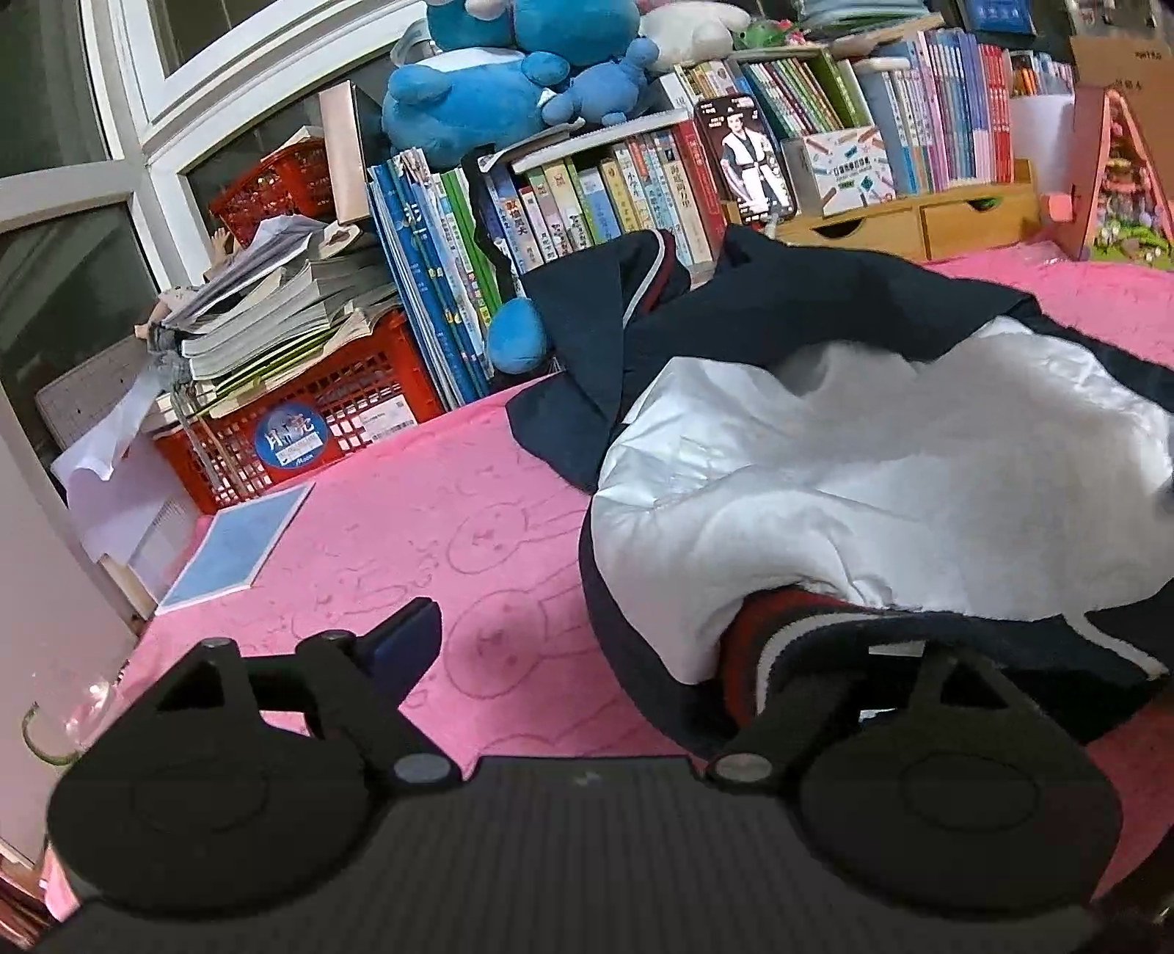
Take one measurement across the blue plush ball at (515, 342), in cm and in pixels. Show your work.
Physical size ~ 7.3 cm
Endpoints: (503, 304), (526, 372)
Apparent size = sqrt((526 - 503)**2 + (372 - 304)**2) = 72 px
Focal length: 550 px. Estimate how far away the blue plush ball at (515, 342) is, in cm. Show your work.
Distance = focal length * physical size / apparent size = 550 * 7.3 / 72 = 55.8 cm
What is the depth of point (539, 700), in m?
0.233
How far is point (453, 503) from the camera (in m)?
0.418
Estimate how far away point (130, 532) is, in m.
0.452
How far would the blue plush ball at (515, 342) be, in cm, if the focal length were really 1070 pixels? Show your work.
Distance = focal length * physical size / apparent size = 1070 * 7.3 / 72 = 108.5 cm
